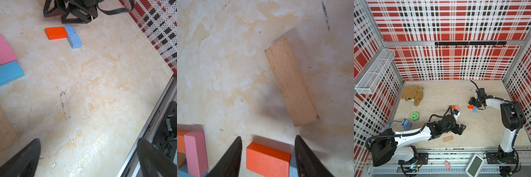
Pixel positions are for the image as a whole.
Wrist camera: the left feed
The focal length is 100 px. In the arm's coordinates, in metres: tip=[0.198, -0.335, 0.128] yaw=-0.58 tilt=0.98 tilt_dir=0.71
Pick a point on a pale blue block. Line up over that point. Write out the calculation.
Pale blue block: pixel (73, 36)
Going straight down, the gripper lands at: (65, 141)
Error right in the picture ≈ -0.007 m (measured parallel to the ground, though from here the point appears right of the landing spot)
Error up in the picture ≈ 0.239 m
Picture right, in the arm's axes = (cos(yaw), sin(yaw)) = (cos(-0.58), sin(-0.58)) = (0.836, -0.548)
Picture up, in the arm's axes = (-sin(yaw), cos(yaw)) = (0.548, 0.836)
Move = error right × picture right + error up × picture up = -0.007 × (0.836, -0.548) + 0.239 × (0.548, 0.836) = (0.125, 0.204) m
Goal = tip + move = (0.198, -0.335) + (0.125, 0.204) = (0.323, -0.131) m
Length of the move = √(0.125² + 0.204²) = 0.239 m
Lined up to begin with (within 0.02 m)? 0.239 ≥ 0.02, so no
